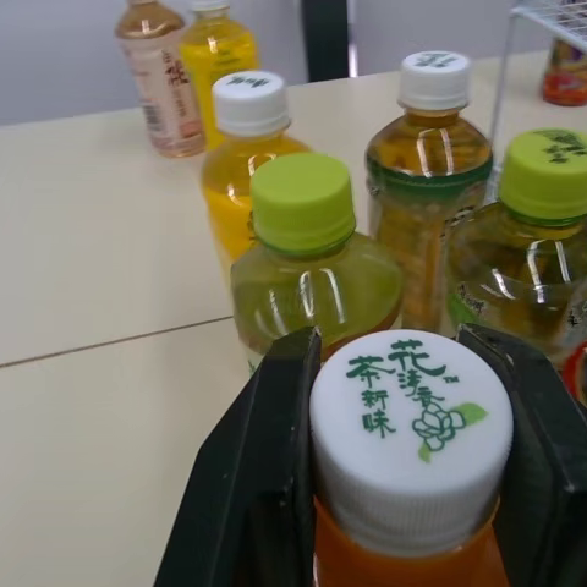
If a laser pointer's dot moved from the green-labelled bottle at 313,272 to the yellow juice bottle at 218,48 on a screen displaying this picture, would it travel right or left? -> left
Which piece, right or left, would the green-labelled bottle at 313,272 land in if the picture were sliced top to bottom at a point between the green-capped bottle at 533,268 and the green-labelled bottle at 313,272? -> left
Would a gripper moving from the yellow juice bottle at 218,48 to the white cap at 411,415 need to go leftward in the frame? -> no
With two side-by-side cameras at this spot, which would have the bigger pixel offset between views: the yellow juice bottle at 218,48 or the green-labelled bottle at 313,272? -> the green-labelled bottle
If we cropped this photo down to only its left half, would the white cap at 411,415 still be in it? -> no
